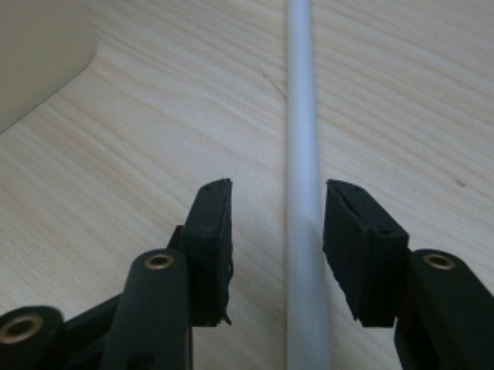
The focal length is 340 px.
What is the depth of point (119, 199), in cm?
12.8
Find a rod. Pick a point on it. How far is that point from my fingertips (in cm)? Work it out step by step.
Where the fingertips would meet: at (276, 204), depth: about 11.2 cm
Rod: at (303, 116), depth: about 14.4 cm
Ahead = object depth - fingertip depth = 14.4 - 11.2 = 3.2 cm
Right of the fingertips: about 1.4 cm
Down from the fingertips: about -3.6 cm
Distance = sqrt(ahead^2 + right^2 + down^2) = sqrt(3.2^2 + 1.4^2 + (-3.6)^2) = 5.0 cm
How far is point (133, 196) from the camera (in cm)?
12.8
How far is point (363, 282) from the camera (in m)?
0.07
